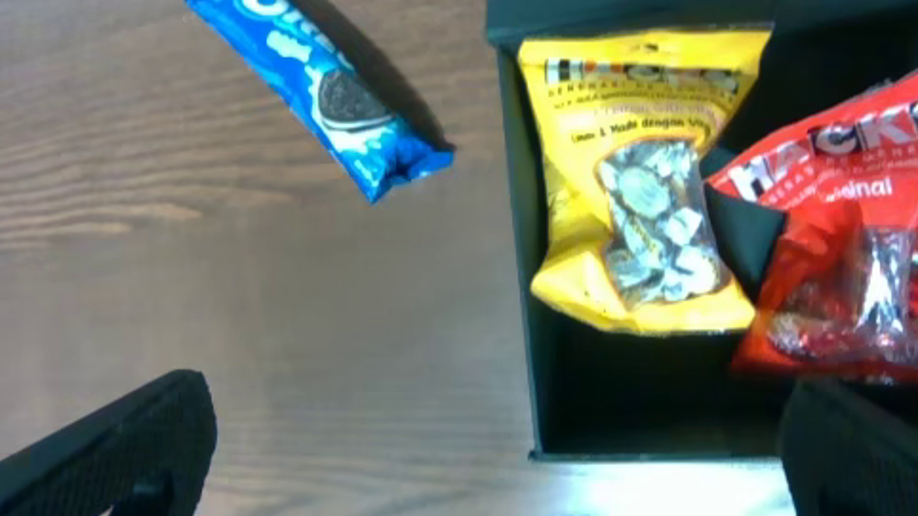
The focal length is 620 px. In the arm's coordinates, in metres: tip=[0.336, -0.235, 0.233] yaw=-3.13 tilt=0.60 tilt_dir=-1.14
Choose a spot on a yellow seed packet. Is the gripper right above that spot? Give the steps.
Yellow seed packet: pixel (637, 94)
Where the gripper would land: (601, 301)
Offset right in the picture ≈ 0.016 m
Offset up in the picture ≈ 0.092 m
Picture right, in the arm's axes = (cos(yaw), sin(yaw)) = (cos(-3.13), sin(-3.13)) = (-1.000, -0.012)
Picture up, in the arm's axes = (-sin(yaw), cos(yaw)) = (0.012, -1.000)
Move = offset right × picture right + offset up × picture up = 0.016 × (-1.000, -0.012) + 0.092 × (0.012, -1.000) = (-0.015, -0.092) m
Goal = tip + move = (0.336, -0.235) + (-0.015, -0.092) = (0.321, -0.327) m
Length of the move = √((-0.015)² + (-0.092)²) = 0.093 m
Lined up (within 0.02 m)? 0.093 ≥ 0.02, so no
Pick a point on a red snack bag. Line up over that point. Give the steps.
Red snack bag: pixel (858, 168)
Where the gripper would land: (601, 301)
Offset right in the picture ≈ 0.101 m
Offset up in the picture ≈ 0.055 m
Picture right, in the arm's axes = (cos(yaw), sin(yaw)) = (cos(-3.13), sin(-3.13)) = (-1.000, -0.012)
Picture up, in the arm's axes = (-sin(yaw), cos(yaw)) = (0.012, -1.000)
Move = offset right × picture right + offset up × picture up = 0.101 × (-1.000, -0.012) + 0.055 × (0.012, -1.000) = (-0.100, -0.056) m
Goal = tip + move = (0.336, -0.235) + (-0.100, -0.056) = (0.236, -0.291) m
Length of the move = √((-0.100)² + (-0.056)²) = 0.115 m
Already lined up (within 0.02 m)? 0.115 ≥ 0.02, so no
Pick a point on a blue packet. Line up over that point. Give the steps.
Blue packet: pixel (379, 149)
Where the gripper would land: (601, 301)
Offset right in the picture ≈ -0.116 m
Offset up in the picture ≈ 0.073 m
Picture right, in the arm's axes = (cos(yaw), sin(yaw)) = (cos(-3.13), sin(-3.13)) = (-1.000, -0.012)
Picture up, in the arm's axes = (-sin(yaw), cos(yaw)) = (0.012, -1.000)
Move = offset right × picture right + offset up × picture up = -0.116 × (-1.000, -0.012) + 0.073 × (0.012, -1.000) = (0.117, -0.072) m
Goal = tip + move = (0.336, -0.235) + (0.117, -0.072) = (0.453, -0.307) m
Length of the move = √(0.117² + (-0.072)²) = 0.137 m
Already lined up (within 0.02 m)? 0.137 ≥ 0.02, so no
